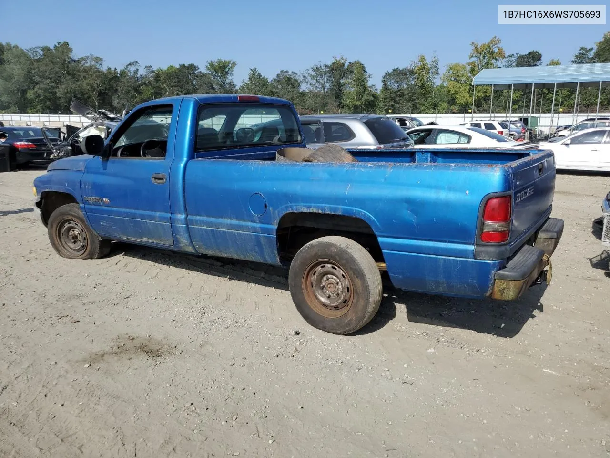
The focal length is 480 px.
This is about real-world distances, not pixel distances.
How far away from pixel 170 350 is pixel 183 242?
1.24 meters

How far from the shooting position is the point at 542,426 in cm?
286

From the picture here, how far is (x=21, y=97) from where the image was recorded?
217ft

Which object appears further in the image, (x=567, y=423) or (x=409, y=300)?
(x=409, y=300)

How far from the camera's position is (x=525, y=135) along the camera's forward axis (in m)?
21.9

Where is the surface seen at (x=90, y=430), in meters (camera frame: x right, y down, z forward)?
(-1.29, 1.21, 2.88)

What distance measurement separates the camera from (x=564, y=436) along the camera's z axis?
277cm

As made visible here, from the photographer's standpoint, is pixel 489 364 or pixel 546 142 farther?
pixel 546 142

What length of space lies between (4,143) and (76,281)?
12.5 m

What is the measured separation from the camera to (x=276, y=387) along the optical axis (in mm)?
3318

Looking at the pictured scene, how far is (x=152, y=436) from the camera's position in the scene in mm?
2820

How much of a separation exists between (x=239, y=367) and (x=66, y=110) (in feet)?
223

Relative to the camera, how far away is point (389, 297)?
15.8 feet

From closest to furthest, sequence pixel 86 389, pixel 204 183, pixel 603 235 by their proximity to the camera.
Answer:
pixel 86 389 → pixel 204 183 → pixel 603 235

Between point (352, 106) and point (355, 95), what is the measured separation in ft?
3.62

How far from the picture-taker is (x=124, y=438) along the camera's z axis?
9.21 feet

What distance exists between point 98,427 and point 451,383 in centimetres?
232

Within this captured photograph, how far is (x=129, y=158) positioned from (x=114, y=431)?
297cm

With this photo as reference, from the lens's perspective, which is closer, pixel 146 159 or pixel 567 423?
pixel 567 423

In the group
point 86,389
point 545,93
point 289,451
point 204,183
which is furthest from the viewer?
point 545,93

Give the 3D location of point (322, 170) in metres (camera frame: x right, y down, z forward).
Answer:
(0.14, -0.46, 3.77)

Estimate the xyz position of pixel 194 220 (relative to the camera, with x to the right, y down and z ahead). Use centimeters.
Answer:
(-104, -8, 454)

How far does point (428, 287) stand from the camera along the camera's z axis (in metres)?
3.55
